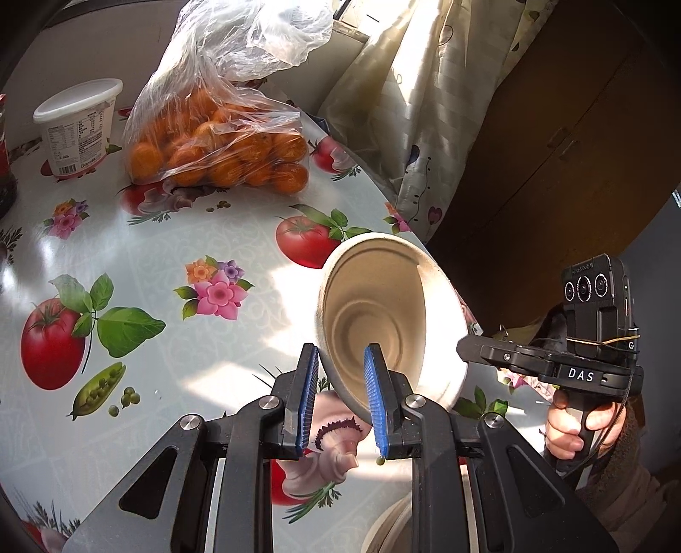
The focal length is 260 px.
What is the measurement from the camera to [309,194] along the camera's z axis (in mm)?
294

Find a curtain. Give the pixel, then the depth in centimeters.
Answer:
[404,119], 41.9 centimeters

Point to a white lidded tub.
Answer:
[79,128]

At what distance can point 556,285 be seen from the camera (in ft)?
2.173

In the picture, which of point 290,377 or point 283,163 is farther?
point 283,163

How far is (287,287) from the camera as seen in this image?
210mm

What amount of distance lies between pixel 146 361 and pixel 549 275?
0.997m

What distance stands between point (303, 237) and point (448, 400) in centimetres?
19.1

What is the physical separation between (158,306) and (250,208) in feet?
0.437

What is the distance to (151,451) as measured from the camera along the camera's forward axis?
0.050m

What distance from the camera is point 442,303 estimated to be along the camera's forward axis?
197 millimetres

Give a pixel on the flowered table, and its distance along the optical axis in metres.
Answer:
[170,238], 0.183 metres

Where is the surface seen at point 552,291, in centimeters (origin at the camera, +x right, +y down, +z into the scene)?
(73.7, 1.8, 68.3)

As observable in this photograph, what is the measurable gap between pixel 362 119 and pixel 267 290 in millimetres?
523

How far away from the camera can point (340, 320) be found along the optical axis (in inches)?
6.98

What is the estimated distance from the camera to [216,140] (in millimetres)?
198

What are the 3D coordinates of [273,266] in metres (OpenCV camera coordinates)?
(-0.055, -0.016, 0.215)

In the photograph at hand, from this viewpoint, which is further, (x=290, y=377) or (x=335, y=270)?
(x=335, y=270)

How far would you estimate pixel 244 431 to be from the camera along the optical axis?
6.5cm

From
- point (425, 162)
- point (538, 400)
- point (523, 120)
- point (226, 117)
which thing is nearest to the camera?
point (226, 117)
